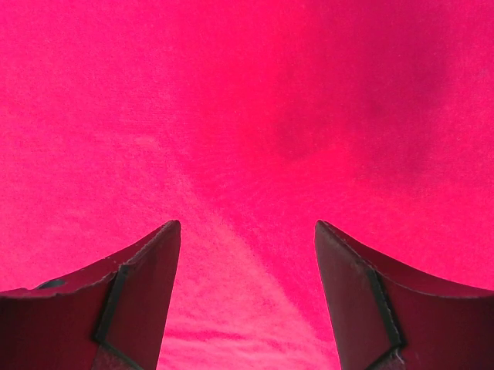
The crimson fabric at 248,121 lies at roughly 17.3 cm from the camera.
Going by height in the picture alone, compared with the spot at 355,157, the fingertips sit lower.
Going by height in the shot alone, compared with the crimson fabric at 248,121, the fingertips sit lower.
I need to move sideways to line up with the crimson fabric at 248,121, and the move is 0.1 cm to the right.
